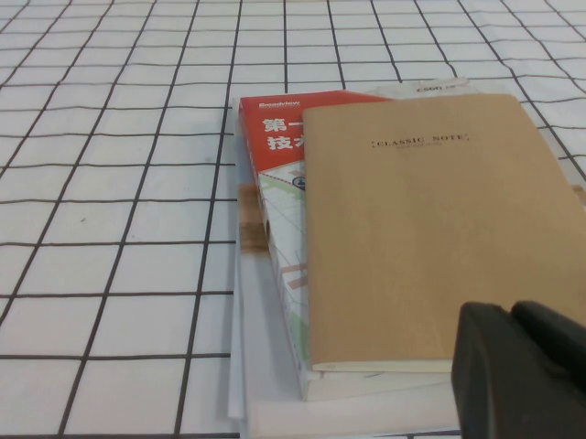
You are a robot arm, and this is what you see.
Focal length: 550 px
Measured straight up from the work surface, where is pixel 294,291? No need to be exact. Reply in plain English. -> It's 26 mm up.
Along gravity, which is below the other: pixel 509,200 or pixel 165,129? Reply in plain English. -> Pixel 165,129 is lower.
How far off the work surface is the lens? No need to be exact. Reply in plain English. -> It's 216 mm up.
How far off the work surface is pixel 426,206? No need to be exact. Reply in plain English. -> It's 34 mm up.
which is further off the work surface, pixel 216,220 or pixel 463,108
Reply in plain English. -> Pixel 463,108 is higher.
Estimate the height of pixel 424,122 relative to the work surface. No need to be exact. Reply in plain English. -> Its height is 34 mm.
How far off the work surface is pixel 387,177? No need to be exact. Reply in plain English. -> It's 33 mm up.
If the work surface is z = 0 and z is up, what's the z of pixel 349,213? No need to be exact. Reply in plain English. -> Its height is 32 mm.
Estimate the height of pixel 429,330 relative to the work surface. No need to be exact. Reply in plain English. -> Its height is 34 mm.
